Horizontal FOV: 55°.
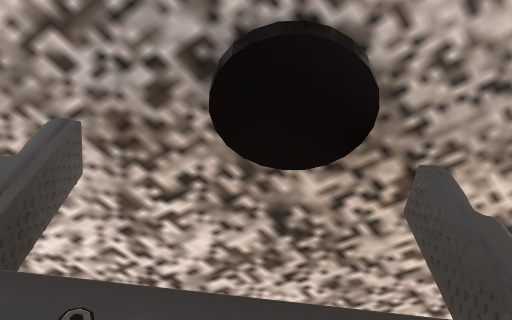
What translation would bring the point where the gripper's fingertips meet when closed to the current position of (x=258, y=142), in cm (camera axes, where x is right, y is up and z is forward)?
(0.3, 0.9, 0.7)

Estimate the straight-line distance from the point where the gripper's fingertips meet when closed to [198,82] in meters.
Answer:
0.034

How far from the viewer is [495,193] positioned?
19.4 cm

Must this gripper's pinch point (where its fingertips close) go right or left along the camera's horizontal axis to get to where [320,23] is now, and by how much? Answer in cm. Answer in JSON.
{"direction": "right", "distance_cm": 2.2}

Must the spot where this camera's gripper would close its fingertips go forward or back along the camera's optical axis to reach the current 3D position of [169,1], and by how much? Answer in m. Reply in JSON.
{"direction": "back", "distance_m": 0.019}

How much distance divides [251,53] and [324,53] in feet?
0.072

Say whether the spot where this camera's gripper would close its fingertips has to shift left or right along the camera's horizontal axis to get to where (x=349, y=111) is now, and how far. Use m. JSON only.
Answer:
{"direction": "right", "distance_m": 0.033}

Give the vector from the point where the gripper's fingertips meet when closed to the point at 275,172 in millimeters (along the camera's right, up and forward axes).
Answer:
(10, -2, 28)

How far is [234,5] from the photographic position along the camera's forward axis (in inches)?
5.69

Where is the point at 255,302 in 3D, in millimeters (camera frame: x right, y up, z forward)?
(0, -22, 76)

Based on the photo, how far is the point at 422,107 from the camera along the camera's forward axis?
167 mm

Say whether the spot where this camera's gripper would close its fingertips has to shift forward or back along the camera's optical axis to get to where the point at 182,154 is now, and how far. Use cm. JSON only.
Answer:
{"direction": "forward", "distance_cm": 2.4}

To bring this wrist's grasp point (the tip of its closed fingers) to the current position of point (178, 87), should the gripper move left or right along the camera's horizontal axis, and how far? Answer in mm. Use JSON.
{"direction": "left", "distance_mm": 24}

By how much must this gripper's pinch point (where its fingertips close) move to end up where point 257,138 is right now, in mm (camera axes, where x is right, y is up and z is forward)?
(3, 10, 6)

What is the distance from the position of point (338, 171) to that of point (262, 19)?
70 mm

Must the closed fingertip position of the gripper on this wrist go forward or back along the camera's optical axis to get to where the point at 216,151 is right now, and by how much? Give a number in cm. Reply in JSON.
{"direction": "forward", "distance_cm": 2.2}

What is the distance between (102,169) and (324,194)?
90mm

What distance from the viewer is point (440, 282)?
0.441 ft

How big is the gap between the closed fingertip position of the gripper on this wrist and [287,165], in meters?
0.020

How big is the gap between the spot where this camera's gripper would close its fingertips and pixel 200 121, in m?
0.027
